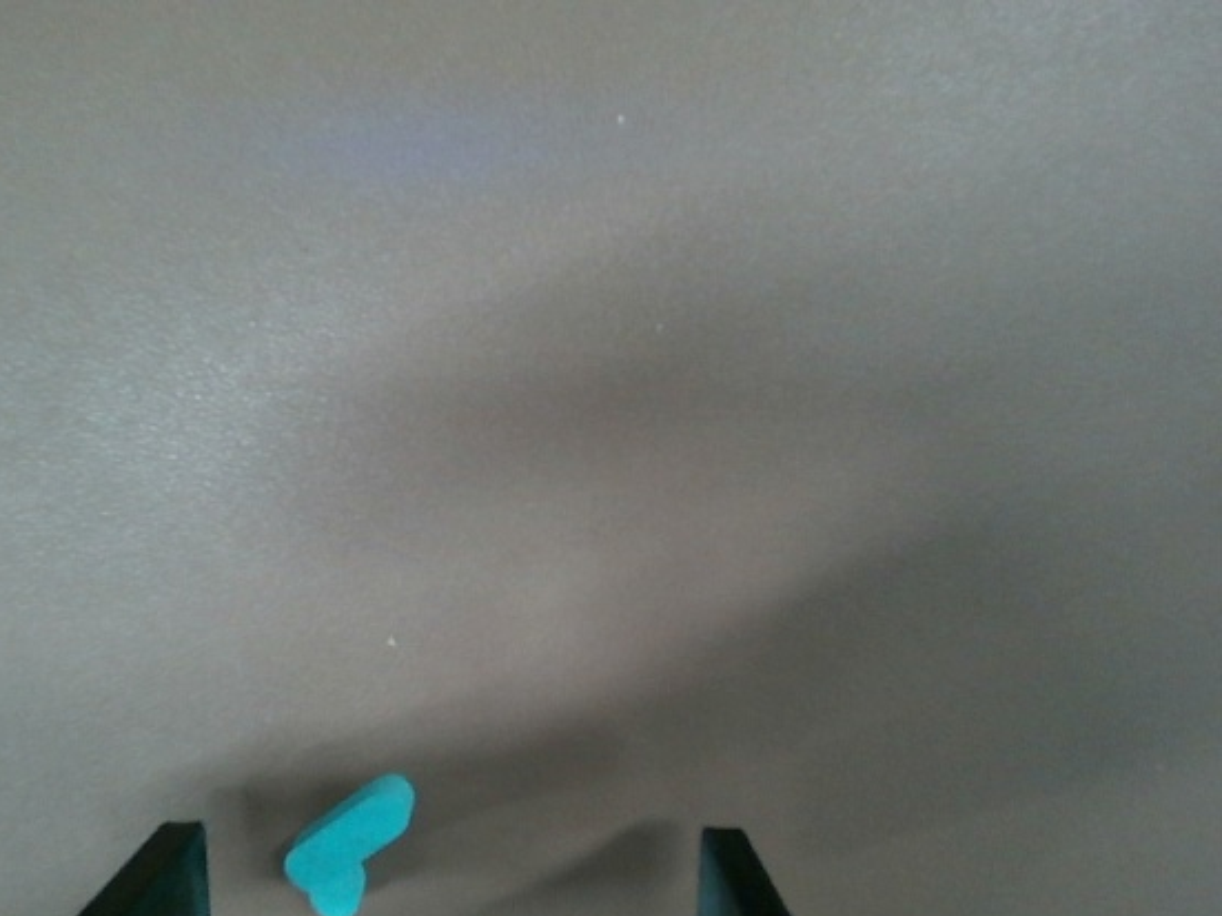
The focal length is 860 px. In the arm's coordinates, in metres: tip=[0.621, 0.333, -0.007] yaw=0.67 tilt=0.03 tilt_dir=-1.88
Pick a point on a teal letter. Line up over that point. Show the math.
Teal letter: pixel (351, 843)
Spot straight below the gripper: (461, 848)
Error right in the image ≈ -0.018 m
Error up in the image ≈ 0.008 m
Image right, in the arm's axes = (cos(yaw), sin(yaw)) = (cos(0.67), sin(0.67)) = (0.784, 0.621)
Image up, in the arm's axes = (-sin(yaw), cos(yaw)) = (-0.621, 0.784)
Move = error right × image right + error up × image up = -0.018 × (0.784, 0.621) + 0.008 × (-0.621, 0.784) = (-0.019, -0.005) m
New position = tip + move = (0.621, 0.333) + (-0.019, -0.005) = (0.602, 0.328) m
Length of the move = √((-0.019)² + (-0.005)²) = 0.01965 m
Lined up already (within 0.02 m)? 0.01965 < 0.02, so yes
